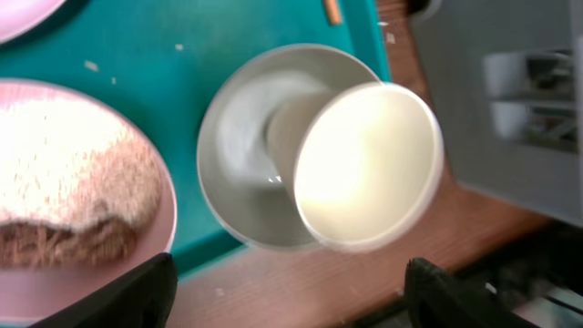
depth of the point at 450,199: 27.4 cm.
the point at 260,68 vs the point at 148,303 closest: The point at 148,303.
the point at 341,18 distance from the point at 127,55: 13.4 cm.
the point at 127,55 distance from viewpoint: 16.8 cm.
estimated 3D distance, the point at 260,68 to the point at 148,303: 13.1 cm.
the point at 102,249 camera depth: 17.0 cm.
